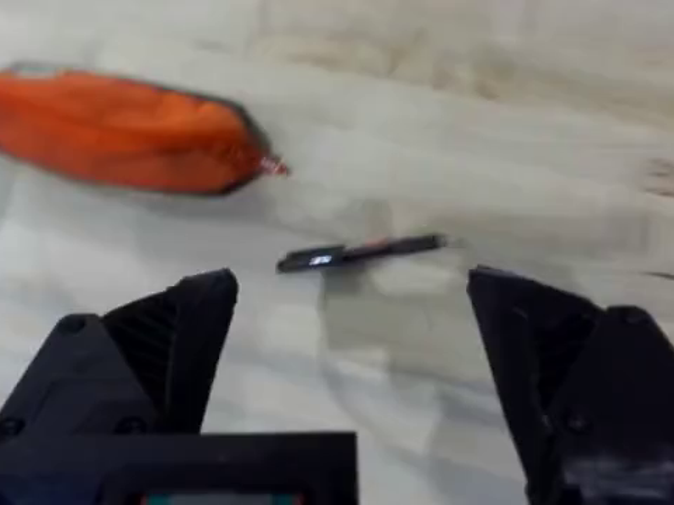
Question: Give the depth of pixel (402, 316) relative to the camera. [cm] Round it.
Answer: about 40 centimetres

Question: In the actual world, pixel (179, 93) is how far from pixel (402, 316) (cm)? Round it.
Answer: about 24 centimetres

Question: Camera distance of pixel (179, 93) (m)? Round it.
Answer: about 0.39 metres

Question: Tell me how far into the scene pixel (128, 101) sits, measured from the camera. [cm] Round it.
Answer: about 36 centimetres

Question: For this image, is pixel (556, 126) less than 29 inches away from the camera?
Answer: yep

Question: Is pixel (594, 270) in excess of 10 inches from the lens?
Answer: yep

